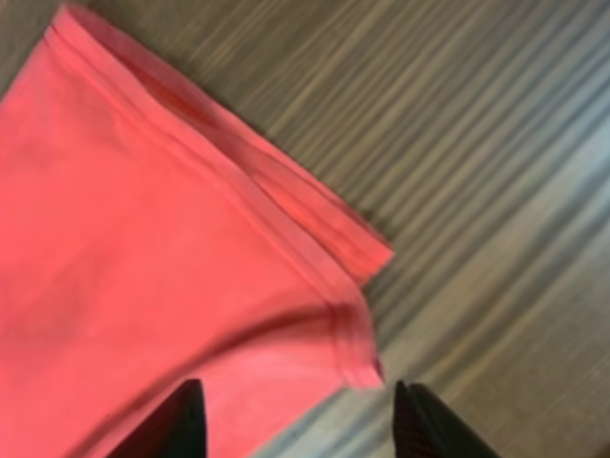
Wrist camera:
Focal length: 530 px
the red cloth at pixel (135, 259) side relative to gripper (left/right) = left
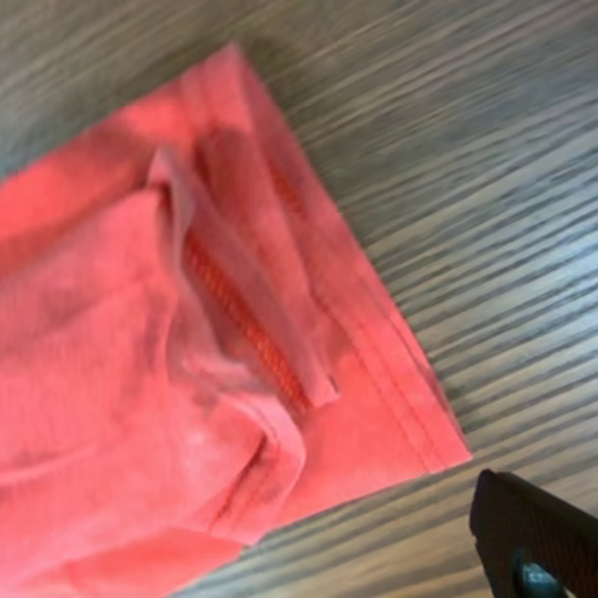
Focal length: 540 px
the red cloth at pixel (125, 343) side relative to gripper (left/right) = left
